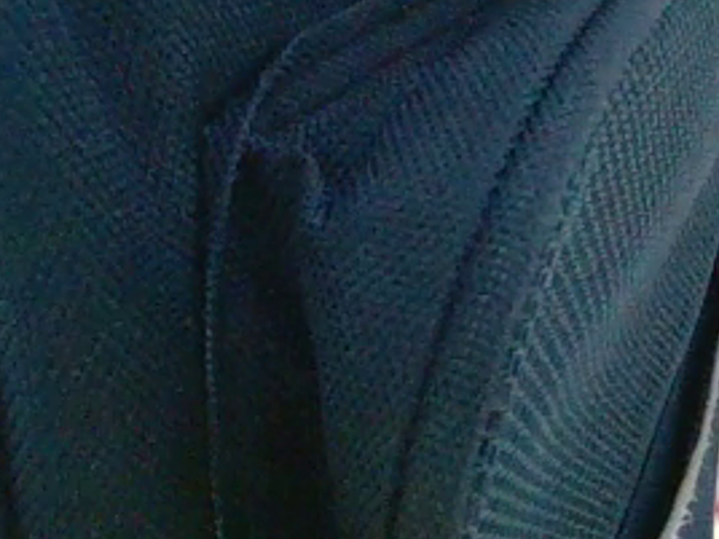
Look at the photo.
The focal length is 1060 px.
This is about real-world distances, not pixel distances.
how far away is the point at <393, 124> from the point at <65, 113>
Approximately 2.9 centimetres

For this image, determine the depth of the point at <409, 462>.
Approximately 7.9 centimetres

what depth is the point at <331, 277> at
Approximately 8.9 centimetres

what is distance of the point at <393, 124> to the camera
Approximately 9.7 centimetres

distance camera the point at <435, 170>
Approximately 9.1 centimetres

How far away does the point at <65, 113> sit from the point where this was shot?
Approximately 8.5 centimetres

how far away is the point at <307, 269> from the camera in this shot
Approximately 9.1 centimetres

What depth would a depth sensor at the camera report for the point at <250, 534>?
Approximately 10.2 centimetres

